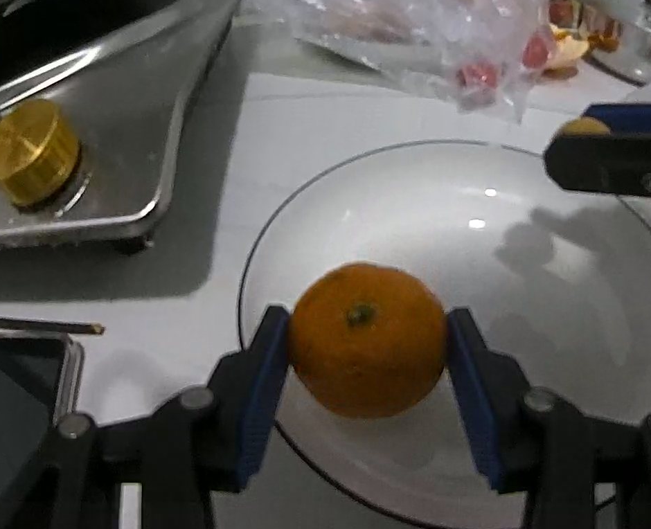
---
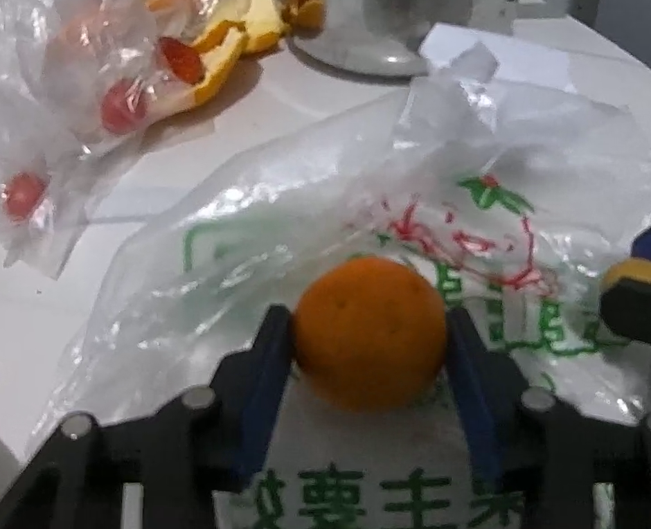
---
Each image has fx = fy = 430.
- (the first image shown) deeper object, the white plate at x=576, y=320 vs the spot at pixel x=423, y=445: the white plate at x=576, y=320
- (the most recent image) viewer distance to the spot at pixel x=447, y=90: 102 mm
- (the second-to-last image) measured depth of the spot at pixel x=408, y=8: 263 mm
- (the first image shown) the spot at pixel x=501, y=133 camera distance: 263 mm
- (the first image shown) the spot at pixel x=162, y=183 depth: 138 mm
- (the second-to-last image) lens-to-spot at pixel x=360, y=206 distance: 193 mm
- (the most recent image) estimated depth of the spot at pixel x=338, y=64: 221 mm
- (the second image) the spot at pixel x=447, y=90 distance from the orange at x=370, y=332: 67 mm
